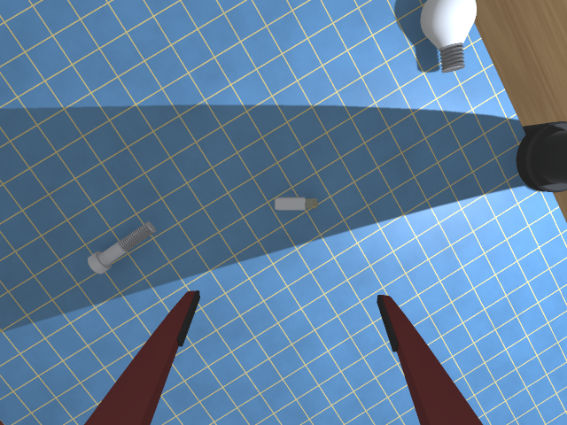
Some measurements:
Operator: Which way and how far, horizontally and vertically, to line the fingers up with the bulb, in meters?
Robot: Move the gripper 0.171 m right and 0.122 m up.
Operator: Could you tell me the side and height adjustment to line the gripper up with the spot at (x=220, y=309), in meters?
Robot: 0.088 m left and 0.199 m down, roughly.
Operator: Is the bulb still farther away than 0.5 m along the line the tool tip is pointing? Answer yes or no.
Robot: no
